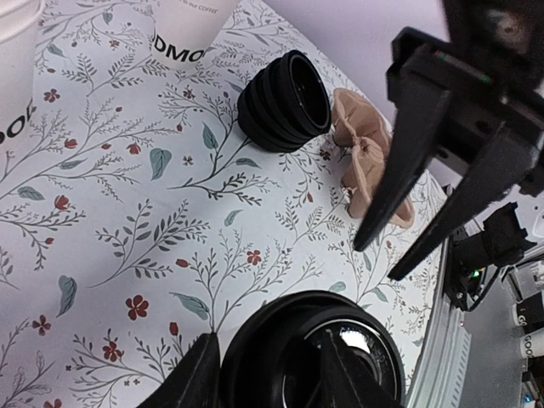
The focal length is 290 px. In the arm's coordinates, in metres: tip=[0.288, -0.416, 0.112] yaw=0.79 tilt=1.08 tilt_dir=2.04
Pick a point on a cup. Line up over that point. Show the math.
Cup: at (188, 25)
Where the gripper would land: (270, 346)
Gap right in the picture ≈ -0.063 m
Gap up in the picture ≈ 0.267 m
Picture right, in the arm's axes = (cos(yaw), sin(yaw)) = (cos(0.79), sin(0.79)) = (0.704, 0.710)
Picture up, in the arm's axes = (-sin(yaw), cos(yaw)) = (-0.710, 0.704)
Move = gap right × picture right + gap up × picture up = -0.063 × (0.704, 0.710) + 0.267 × (-0.710, 0.704) = (-0.234, 0.143) m
New position = tip + move = (0.288, -0.416) + (-0.234, 0.143) = (0.054, -0.273) m
Distance to move = √((-0.234)² + 0.143²) = 0.274 m
Already lined up (within 0.02 m)? 0.274 ≥ 0.02, so no
